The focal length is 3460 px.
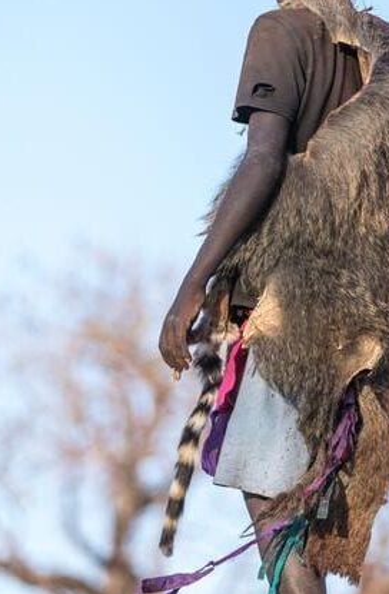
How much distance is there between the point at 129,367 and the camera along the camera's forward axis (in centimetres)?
4457

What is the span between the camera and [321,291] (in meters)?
9.75

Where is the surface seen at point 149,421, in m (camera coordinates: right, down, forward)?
(-0.57, 1.57, 43.80)

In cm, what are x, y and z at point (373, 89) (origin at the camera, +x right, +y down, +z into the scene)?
(53, -61, 1012)

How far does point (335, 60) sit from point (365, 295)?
840mm

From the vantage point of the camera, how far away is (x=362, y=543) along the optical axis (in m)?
9.81

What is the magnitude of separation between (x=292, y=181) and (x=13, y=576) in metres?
27.0

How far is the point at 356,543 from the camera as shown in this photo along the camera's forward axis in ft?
32.0

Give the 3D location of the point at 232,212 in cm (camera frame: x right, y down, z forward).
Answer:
(11, -23, 962)

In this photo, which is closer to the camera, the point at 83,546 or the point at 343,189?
the point at 343,189

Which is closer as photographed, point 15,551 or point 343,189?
point 343,189

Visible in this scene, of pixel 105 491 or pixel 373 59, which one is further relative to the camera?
pixel 105 491

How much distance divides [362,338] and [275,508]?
57cm

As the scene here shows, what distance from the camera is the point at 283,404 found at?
32.0ft

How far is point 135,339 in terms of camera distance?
45125 mm

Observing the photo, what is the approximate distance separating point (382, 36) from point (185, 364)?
1393mm

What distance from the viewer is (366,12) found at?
34.7 feet

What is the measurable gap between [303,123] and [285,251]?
51 centimetres

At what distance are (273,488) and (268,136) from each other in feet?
3.26

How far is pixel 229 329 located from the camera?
33.1ft

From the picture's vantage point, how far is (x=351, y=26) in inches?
403
